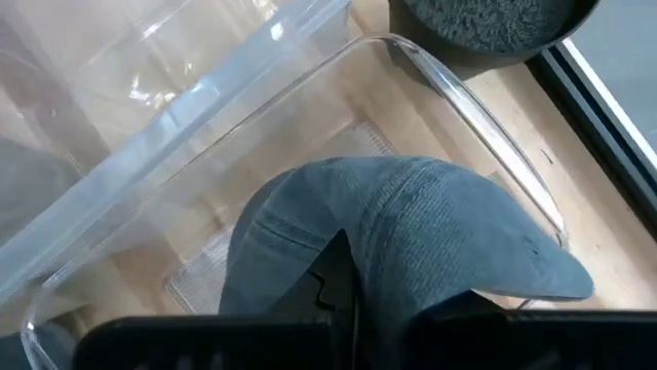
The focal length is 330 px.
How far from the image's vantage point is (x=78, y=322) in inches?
9.99

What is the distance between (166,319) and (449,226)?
0.069 m

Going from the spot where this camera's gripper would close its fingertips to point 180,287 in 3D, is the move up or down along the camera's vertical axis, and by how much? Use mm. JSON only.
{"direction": "down", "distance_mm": 60}

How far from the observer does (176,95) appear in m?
0.266

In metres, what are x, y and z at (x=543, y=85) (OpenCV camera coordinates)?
(0.170, -0.081, 0.267)

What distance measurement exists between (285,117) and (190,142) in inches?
5.87

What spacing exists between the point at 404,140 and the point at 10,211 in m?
0.316

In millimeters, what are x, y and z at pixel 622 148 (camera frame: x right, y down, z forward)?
(223, -29, 254)

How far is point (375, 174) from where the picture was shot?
0.100 meters

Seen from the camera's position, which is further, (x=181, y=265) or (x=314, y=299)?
(x=181, y=265)

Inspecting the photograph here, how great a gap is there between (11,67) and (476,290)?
369 mm

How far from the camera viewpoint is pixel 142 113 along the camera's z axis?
0.265 m

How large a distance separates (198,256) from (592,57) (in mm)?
352

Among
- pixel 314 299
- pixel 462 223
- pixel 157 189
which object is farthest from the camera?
pixel 157 189

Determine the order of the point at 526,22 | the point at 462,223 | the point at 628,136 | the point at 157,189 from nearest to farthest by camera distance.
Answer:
the point at 462,223 → the point at 157,189 → the point at 526,22 → the point at 628,136

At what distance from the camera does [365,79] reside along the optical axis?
26.9cm

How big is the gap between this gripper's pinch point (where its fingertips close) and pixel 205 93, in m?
0.075

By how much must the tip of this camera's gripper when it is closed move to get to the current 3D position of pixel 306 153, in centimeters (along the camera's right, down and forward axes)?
(-3.2, -4.4, 15.5)

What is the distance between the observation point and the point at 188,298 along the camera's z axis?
0.256 meters

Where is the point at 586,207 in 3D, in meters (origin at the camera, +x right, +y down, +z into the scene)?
(0.202, 0.017, 0.263)

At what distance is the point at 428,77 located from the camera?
6.70 inches

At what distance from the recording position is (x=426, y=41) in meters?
0.181

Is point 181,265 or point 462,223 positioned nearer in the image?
point 462,223

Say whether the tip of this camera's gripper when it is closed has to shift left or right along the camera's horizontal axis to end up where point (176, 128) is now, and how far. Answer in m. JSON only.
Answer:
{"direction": "left", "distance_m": 0.065}

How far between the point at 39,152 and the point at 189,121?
23.6 centimetres

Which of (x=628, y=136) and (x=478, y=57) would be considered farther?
(x=628, y=136)

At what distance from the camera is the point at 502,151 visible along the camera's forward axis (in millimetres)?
170
